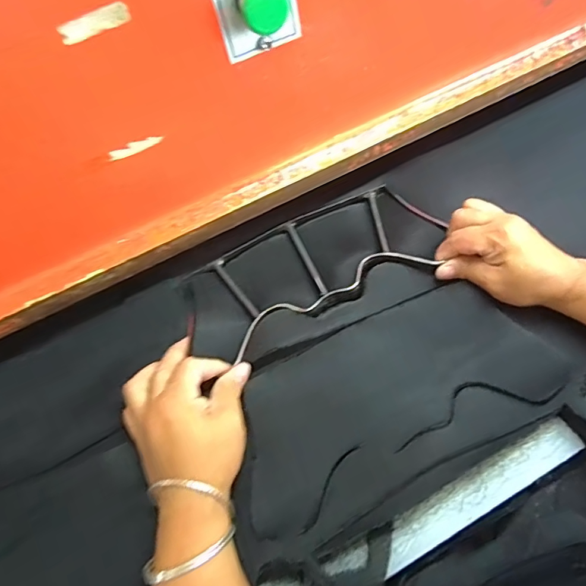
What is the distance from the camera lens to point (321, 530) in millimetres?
365

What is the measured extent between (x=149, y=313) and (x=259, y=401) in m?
0.149

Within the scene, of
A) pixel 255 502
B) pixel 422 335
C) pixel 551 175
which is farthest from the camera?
pixel 551 175

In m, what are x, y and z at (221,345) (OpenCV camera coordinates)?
(-0.062, 0.046, 0.425)

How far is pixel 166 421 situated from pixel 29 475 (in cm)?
14.9

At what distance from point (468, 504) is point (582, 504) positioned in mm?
102

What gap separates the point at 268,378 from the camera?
414mm

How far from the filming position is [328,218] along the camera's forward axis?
496 millimetres

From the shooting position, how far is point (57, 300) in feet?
1.425

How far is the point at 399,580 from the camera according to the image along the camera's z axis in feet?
1.207

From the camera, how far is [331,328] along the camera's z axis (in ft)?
1.389

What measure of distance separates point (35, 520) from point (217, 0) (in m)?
0.415

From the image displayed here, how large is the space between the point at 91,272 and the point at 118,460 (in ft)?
0.538

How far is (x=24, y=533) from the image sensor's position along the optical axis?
1.294 ft

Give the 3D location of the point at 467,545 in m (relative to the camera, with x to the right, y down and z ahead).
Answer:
(0.148, 0.212, 0.394)

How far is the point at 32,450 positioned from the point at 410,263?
36.9 cm

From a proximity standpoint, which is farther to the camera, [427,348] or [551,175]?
[551,175]

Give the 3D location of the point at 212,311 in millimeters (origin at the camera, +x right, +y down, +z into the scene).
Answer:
(-75, 16, 453)

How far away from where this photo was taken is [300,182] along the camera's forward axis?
45.1 cm

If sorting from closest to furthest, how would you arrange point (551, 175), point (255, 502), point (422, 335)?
1. point (255, 502)
2. point (422, 335)
3. point (551, 175)

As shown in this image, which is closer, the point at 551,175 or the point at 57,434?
the point at 57,434

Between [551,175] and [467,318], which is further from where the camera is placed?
[551,175]

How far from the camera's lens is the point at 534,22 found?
462 millimetres
